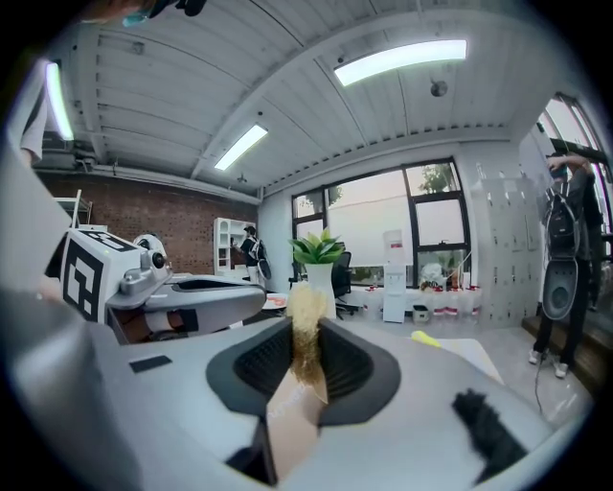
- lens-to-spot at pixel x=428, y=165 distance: 2.00 metres
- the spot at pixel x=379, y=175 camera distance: 2.56 metres
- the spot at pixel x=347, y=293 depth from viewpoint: 2.31 metres
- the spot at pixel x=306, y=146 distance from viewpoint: 2.30 metres
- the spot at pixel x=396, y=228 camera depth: 2.41 metres
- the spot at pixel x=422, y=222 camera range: 2.13 metres
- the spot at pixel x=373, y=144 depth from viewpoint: 2.19 metres
